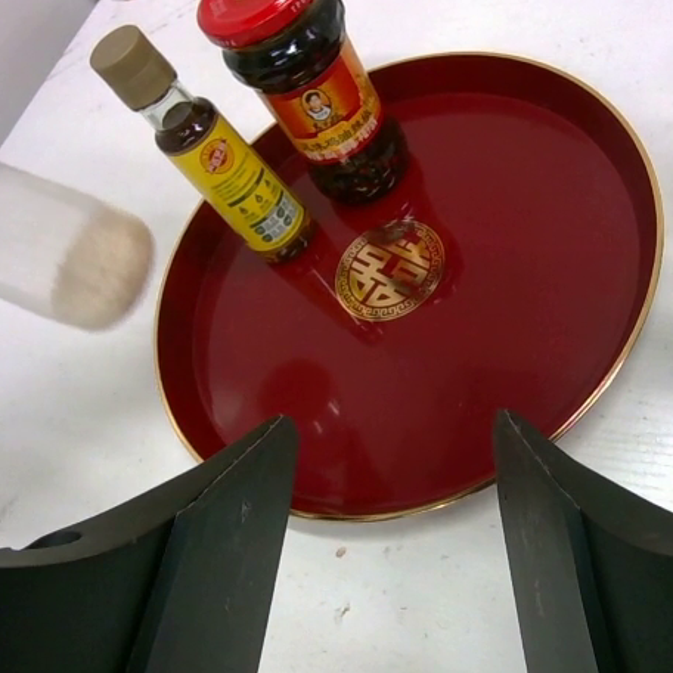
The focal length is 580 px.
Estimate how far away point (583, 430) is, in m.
0.272
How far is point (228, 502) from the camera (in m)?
0.096
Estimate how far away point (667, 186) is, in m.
0.311
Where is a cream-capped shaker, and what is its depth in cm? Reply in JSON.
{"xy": [49, 257], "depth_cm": 24.1}
